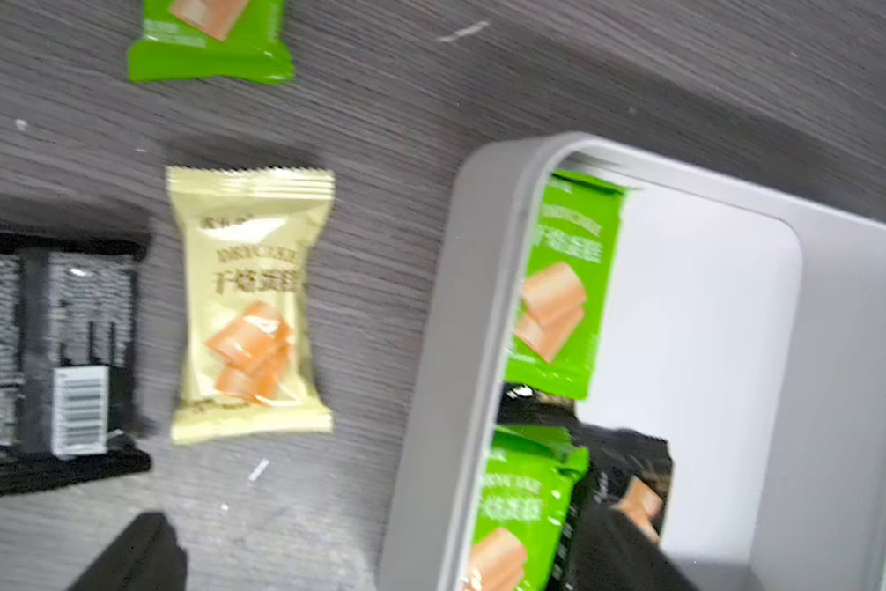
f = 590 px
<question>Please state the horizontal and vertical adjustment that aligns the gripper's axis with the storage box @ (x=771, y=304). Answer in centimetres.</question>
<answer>right by 19.3 centimetres / down by 6.9 centimetres</answer>
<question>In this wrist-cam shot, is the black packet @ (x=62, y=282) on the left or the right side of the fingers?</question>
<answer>left</answer>
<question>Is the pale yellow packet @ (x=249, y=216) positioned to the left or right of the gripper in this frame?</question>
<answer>left</answer>
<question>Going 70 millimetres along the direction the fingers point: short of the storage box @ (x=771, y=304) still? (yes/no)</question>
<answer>yes</answer>
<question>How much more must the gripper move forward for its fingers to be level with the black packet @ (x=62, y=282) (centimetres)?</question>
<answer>9.5 centimetres</answer>
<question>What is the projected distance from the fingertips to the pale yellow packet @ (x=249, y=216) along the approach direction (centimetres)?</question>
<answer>11.6 centimetres</answer>
